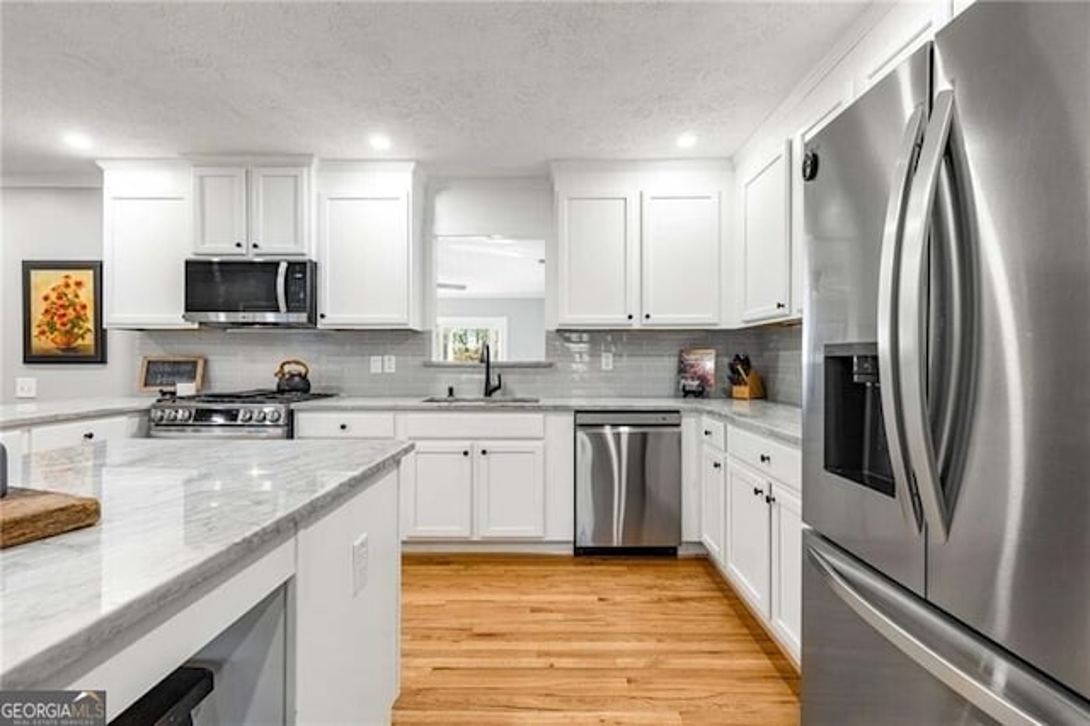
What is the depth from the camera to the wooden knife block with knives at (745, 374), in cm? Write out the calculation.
Edge pixels: (747, 354), (747, 399)
Actual span across the view: about 28.3 cm
Span in the image = 399 - 354 = 45 px
Focal length: about 580 px
Distance = focal length * actual span / span in the image = 580 * 28.3 / 45 = 364.8 cm
